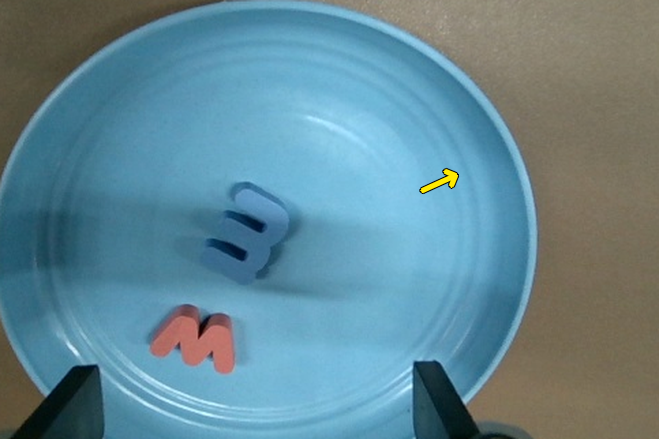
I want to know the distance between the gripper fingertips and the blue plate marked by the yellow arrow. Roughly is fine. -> approx 103 mm
